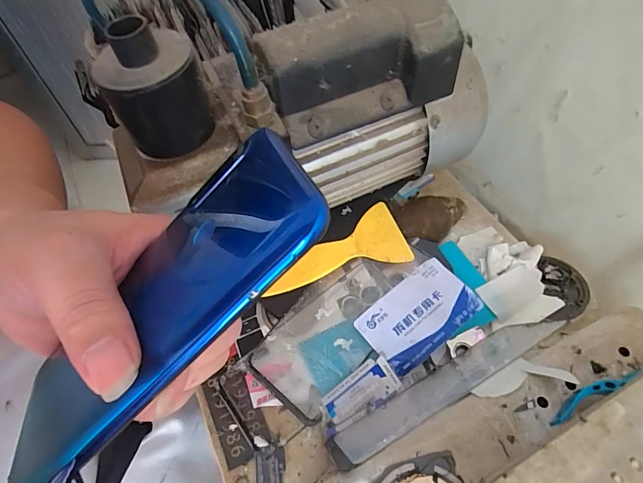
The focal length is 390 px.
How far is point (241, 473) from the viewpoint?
26.9 cm

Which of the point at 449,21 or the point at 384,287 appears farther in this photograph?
the point at 384,287

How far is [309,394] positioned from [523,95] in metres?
0.33

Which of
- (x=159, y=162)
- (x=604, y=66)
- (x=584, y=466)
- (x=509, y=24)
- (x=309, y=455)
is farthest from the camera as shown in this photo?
(x=509, y=24)

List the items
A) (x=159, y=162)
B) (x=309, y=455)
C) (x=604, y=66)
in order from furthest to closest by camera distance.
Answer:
(x=604, y=66), (x=309, y=455), (x=159, y=162)

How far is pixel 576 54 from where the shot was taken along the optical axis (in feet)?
1.03

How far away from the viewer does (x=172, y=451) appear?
1.000ft

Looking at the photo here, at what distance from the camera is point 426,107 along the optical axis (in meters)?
0.29

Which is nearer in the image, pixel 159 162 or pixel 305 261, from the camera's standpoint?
pixel 159 162

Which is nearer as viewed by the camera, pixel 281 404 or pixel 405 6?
pixel 405 6

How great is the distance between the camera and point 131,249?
0.543 ft

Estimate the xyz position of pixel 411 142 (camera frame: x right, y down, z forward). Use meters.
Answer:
(0.068, -0.075, 0.302)

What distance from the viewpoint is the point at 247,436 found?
28.0 cm

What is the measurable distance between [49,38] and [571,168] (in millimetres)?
1648

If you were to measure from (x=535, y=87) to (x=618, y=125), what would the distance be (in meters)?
0.08

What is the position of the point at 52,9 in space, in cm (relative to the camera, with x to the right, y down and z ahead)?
(-87.4, -75.4, 126.6)

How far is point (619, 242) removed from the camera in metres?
0.34

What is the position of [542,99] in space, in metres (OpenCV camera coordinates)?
(0.196, -0.127, 0.358)

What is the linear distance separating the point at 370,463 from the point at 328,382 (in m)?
0.09

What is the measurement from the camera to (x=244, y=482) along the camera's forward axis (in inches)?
10.48

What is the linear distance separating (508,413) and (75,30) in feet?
5.36

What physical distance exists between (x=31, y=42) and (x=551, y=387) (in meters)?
1.80

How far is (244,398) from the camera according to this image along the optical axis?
297 millimetres
